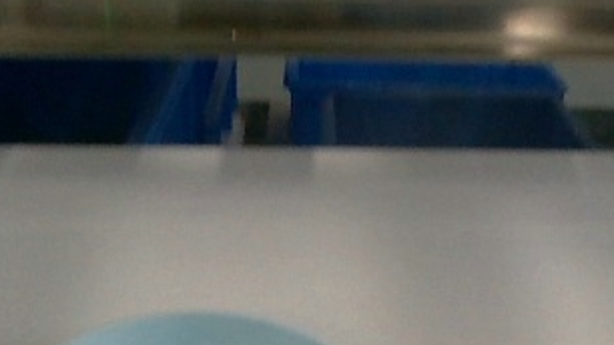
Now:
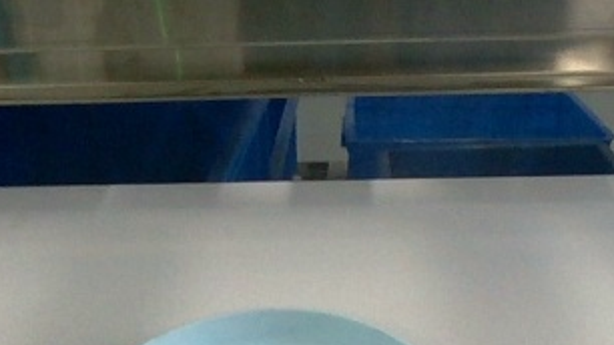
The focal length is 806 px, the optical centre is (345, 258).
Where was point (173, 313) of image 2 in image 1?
[79, 310]
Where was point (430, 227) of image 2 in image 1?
[377, 208]
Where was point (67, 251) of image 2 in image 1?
out of view
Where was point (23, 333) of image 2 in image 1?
out of view
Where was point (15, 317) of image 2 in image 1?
out of view
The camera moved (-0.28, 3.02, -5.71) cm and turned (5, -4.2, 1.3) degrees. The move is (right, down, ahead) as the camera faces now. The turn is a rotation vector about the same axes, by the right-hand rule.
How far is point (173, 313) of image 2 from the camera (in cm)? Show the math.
In image 1: (79, 310)
Lens distortion: small
With the camera's turn undone = (79, 310) rotated by (-5, 4.2, -1.3) degrees = (143, 385)
Parallax in y = 385 − 313 = 72 px
Pixels from centre = 385 − 258 = 127 px
Depth = (focal length × move down − pixels from centre × move ahead) / parallax = (806 × 3.02 − 127 × (-5.71)) / 72 = (2434.12 − (-725.17)) / 72 = 3159.29 / 72 = 43.9 cm
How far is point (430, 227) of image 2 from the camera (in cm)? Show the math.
In image 1: (377, 208)
Lens distortion: small
With the camera's turn undone = (377, 208) rotated by (-5, 4.2, -1.3) degrees = (436, 277)
Parallax in y = 277 − 227 = 50 px
Pixels from centre = 277 − 258 = 19 px
Depth = (focal length × move down − pixels from centre × move ahead) / parallax = (806 × 3.02 − 19 × (-5.71)) / 50 = (2434.12 − (-108.49)) / 50 = 2542.61 / 50 = 50.9 cm
